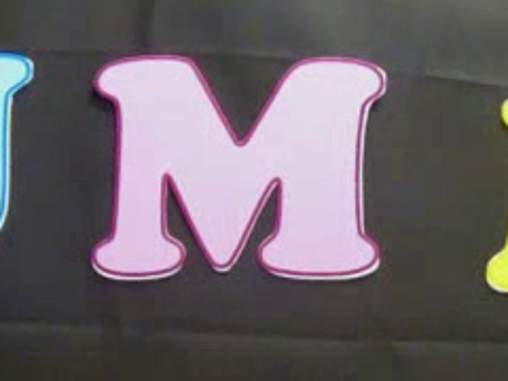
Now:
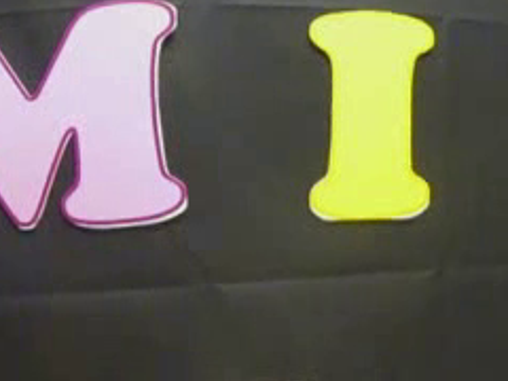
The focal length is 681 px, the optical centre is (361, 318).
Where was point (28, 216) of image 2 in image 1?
[224, 259]
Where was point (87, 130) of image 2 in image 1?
[292, 182]
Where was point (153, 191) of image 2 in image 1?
[349, 249]
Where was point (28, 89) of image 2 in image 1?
[237, 135]
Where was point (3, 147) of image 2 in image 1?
[206, 187]
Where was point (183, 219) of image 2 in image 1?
[372, 277]
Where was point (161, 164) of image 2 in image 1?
[360, 223]
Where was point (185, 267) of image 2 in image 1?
[365, 323]
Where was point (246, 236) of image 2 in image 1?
[425, 298]
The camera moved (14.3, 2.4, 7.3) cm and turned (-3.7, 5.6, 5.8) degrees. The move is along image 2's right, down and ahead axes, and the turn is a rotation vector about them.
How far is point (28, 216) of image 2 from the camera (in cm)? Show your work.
Match in image 1: (224, 259)
Lens distortion: too large to triangulate
Depth ~ 77.7 cm
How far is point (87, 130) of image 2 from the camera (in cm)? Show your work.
Match in image 1: (292, 182)
Lens distortion: too large to triangulate
Depth ~ 77.4 cm
